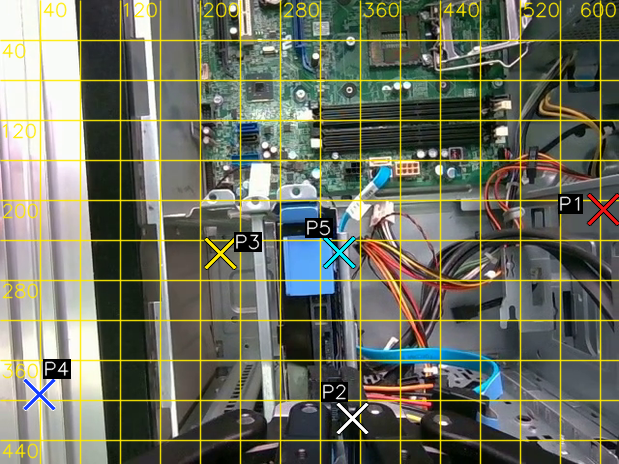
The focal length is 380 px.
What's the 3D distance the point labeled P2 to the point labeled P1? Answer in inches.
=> about 7.5 inches
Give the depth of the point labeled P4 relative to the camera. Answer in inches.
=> about 11.9 inches
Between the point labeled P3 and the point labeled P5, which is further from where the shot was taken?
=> the point labeled P3
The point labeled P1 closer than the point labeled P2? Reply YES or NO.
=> NO
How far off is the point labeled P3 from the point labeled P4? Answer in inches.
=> about 7.1 inches
